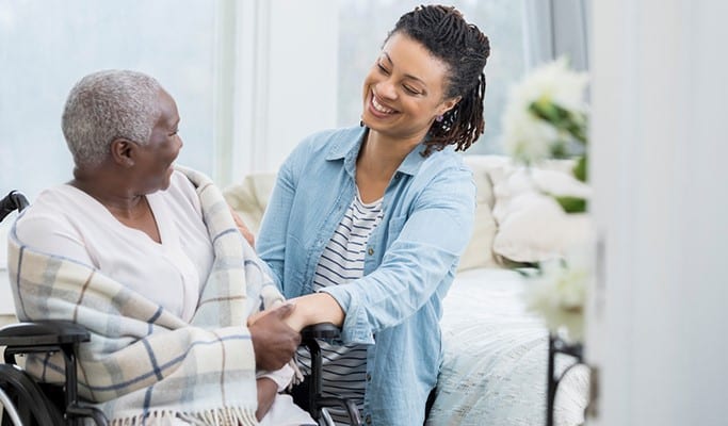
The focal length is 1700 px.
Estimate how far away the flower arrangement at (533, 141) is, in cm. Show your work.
Edges: (551, 60), (551, 334)
True span ≈ 31.7 cm
Span in pixels = 334 - 60 = 274 px
Distance = focal length × true span / span in pixels = 1700 × 31.7 / 274 = 196.7 cm
